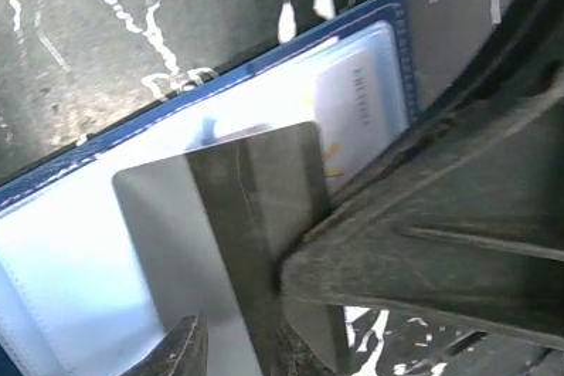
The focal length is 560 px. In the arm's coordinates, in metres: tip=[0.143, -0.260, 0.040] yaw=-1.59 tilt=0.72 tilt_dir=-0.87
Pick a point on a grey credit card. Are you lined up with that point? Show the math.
Grey credit card: pixel (211, 216)
Where the gripper would land, going straight down: (205, 306)
Error right in the image ~ 0.002 m
Error up in the image ~ 0.028 m
Image right, in the arm's axes = (cos(yaw), sin(yaw)) = (cos(-1.59), sin(-1.59)) = (-0.019, -1.000)
Image up, in the arm's axes = (-sin(yaw), cos(yaw)) = (1.000, -0.019)
Move = error right * image right + error up * image up = 0.002 * (-0.019, -1.000) + 0.028 * (1.000, -0.019) = (0.028, -0.003) m
New position = tip + move = (0.143, -0.260) + (0.028, -0.003) = (0.171, -0.263) m
Distance to move = sqrt(0.028**2 + (-0.003)**2) = 0.028 m
Lined up (within 0.02 m)? 0.028 >= 0.02, so no
